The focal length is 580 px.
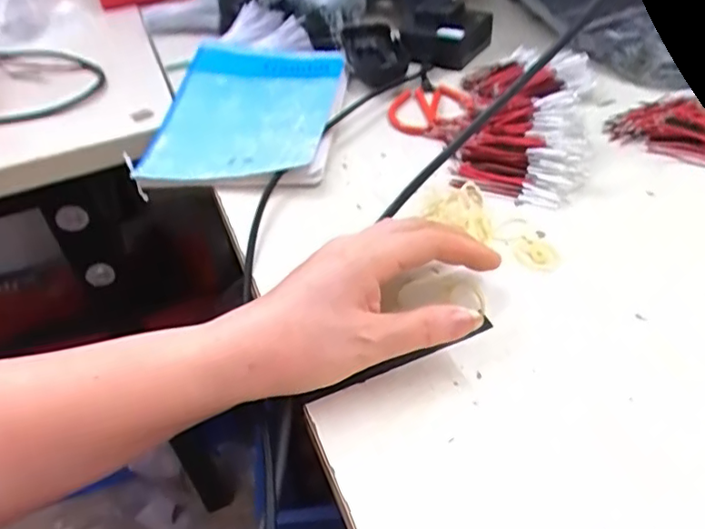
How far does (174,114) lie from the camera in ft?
1.759

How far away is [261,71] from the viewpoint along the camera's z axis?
1.864 feet

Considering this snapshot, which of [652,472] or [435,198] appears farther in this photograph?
[435,198]

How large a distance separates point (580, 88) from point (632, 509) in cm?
37.6

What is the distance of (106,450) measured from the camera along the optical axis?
11.28 inches

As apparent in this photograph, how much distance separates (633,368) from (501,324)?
0.238 ft

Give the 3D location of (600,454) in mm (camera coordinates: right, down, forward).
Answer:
(117, 90, 275)

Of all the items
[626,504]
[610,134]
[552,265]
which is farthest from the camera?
[610,134]

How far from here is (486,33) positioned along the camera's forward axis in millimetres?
606

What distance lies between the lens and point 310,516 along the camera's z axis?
2.362 ft

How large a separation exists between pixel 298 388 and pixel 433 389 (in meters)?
0.071

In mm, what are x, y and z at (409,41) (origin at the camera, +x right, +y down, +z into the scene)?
(58, -227, 594)

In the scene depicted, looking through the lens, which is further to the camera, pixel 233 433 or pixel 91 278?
pixel 233 433

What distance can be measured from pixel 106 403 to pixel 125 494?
874mm

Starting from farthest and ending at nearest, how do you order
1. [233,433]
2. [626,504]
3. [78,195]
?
[233,433], [78,195], [626,504]

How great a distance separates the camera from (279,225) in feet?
1.433

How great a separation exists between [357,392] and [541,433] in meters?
0.095

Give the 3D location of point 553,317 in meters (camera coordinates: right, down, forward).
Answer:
(0.118, 0.031, 0.341)

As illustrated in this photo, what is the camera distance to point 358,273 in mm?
288

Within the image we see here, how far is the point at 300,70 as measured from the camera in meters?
0.576

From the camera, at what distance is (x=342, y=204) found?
0.442 meters

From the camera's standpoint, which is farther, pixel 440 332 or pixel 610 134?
pixel 610 134

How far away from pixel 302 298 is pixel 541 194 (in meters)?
0.216
